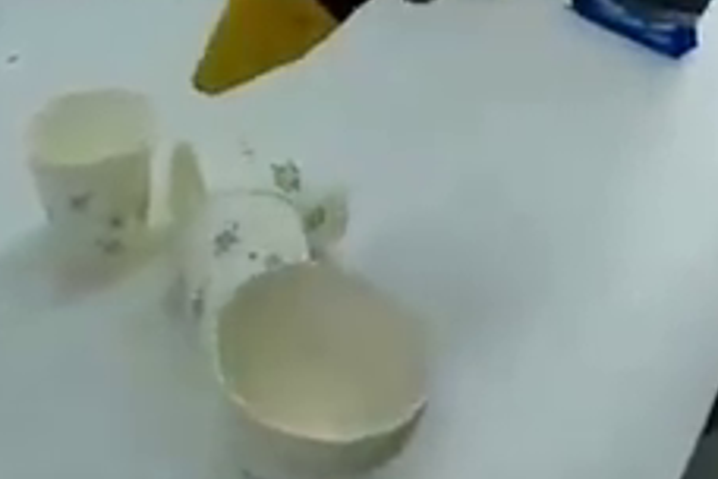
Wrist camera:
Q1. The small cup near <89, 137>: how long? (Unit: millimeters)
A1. About 91 mm, I think.

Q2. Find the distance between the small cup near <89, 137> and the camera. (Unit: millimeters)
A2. About 317 mm.

